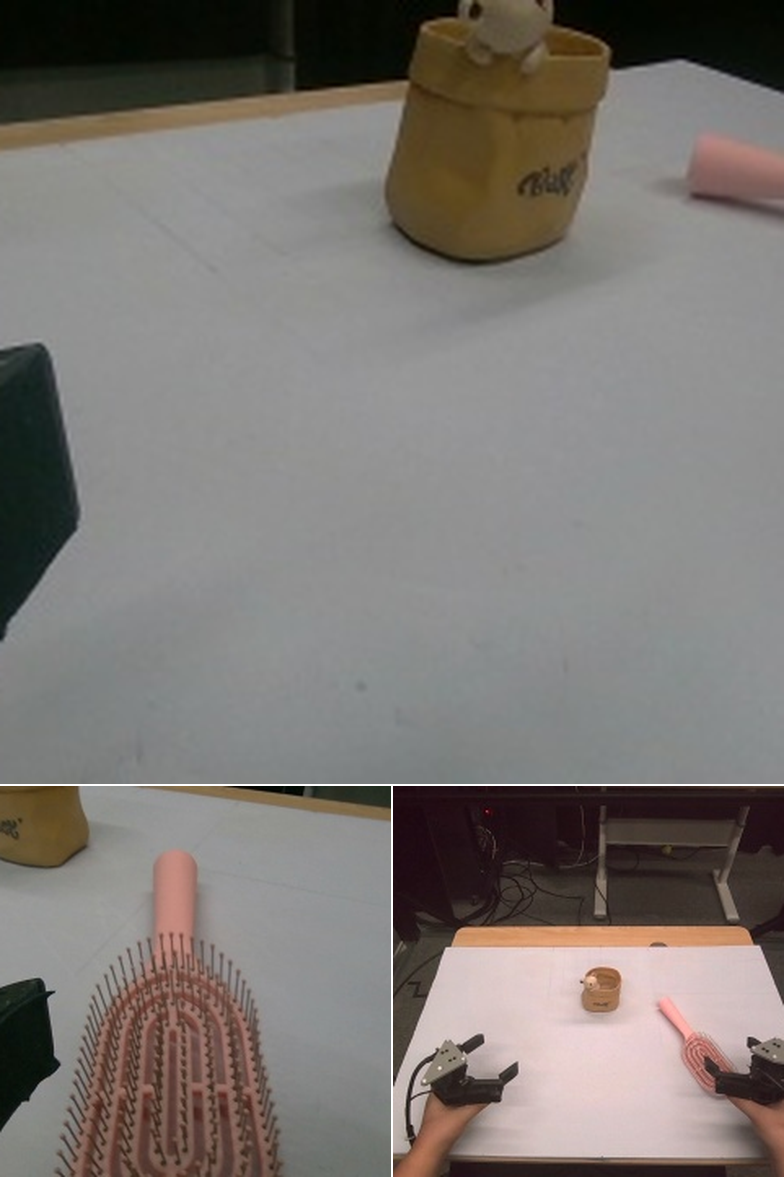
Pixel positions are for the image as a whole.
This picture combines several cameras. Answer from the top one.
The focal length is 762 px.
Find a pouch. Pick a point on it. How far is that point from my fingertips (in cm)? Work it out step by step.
Where the fingertips would meet: at (444, 388), depth ≈ 10.8 cm
Pouch: at (502, 141), depth ≈ 27.6 cm
Ahead = object depth - fingertip depth = 27.6 - 10.8 = 16.8 cm
Right of the fingertips ≈ 2.8 cm
Down from the fingertips ≈ -9.7 cm
Distance = √(ahead² + right² + down²) = √(16.8² + 2.8² + (-9.7)²) = 19.6 cm
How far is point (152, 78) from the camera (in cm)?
165.0
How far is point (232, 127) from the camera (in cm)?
41.0
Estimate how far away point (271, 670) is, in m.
0.151
